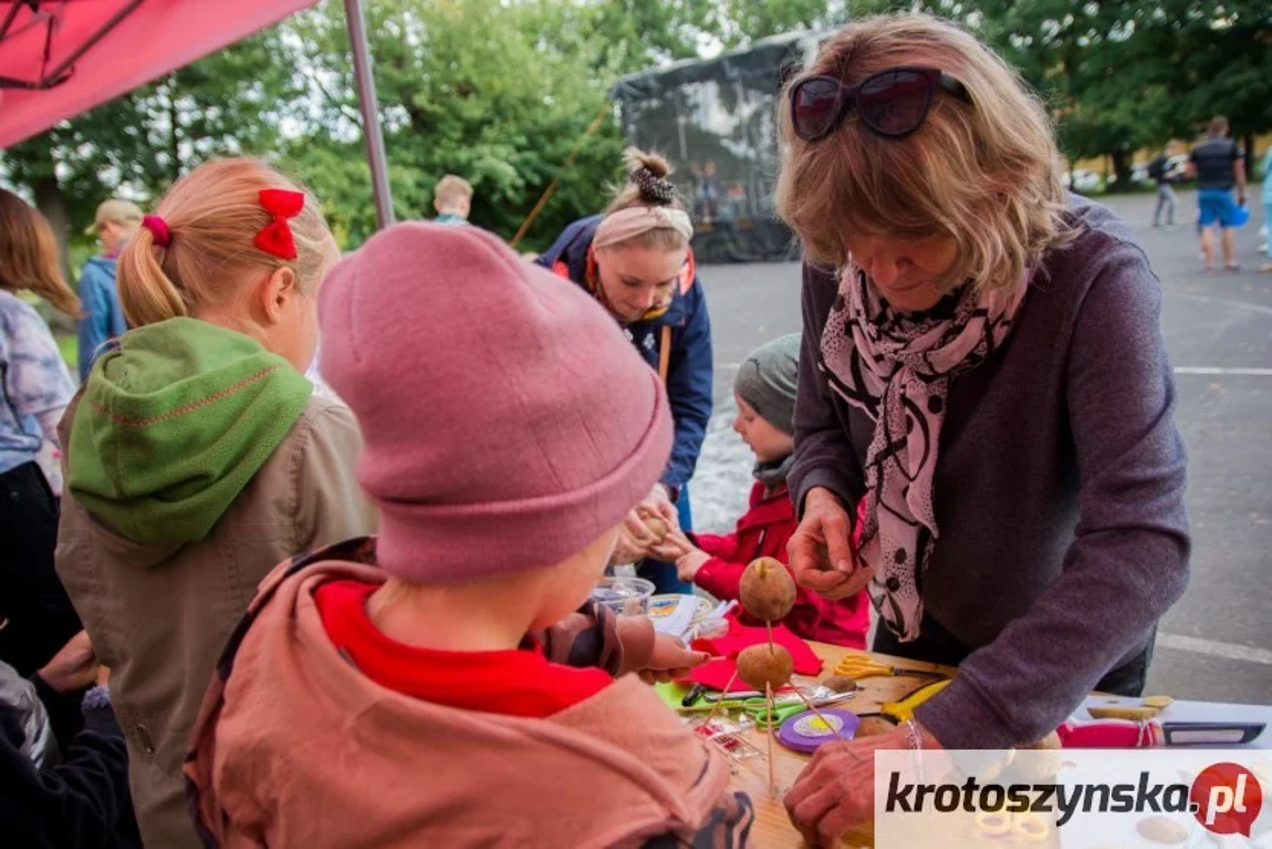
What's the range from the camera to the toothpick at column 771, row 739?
40.7 inches

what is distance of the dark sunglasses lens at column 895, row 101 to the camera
37.8 inches

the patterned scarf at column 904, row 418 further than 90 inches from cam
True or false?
false

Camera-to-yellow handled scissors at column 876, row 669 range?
47.0 inches

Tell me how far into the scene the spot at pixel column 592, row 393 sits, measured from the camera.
29.0 inches

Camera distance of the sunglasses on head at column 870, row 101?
38.0 inches

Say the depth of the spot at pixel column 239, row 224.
42.9 inches

